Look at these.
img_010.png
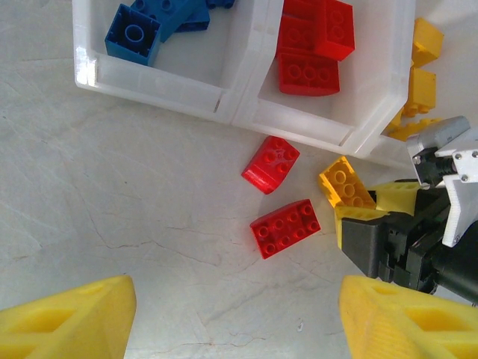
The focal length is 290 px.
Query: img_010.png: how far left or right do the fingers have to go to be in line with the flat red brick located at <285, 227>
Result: 4.5 cm to the right
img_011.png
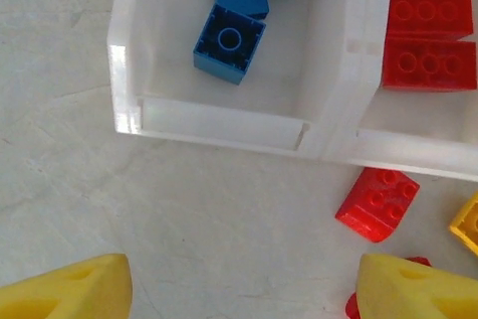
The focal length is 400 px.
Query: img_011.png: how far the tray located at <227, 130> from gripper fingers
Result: 13.4 cm
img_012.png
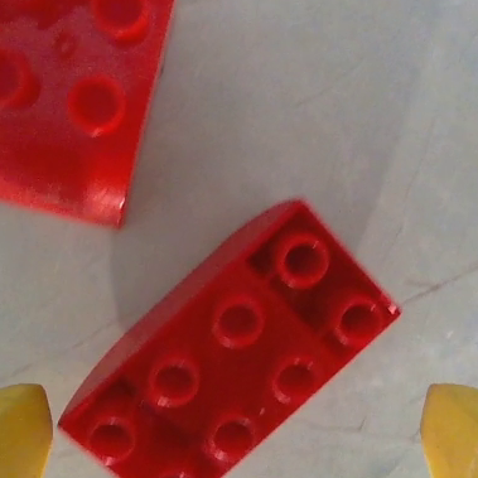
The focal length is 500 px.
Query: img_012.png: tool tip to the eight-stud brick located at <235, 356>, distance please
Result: 1.0 cm
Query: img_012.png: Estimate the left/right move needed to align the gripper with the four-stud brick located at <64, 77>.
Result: 2.8 cm to the left
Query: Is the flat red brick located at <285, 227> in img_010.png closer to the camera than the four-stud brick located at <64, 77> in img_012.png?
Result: no
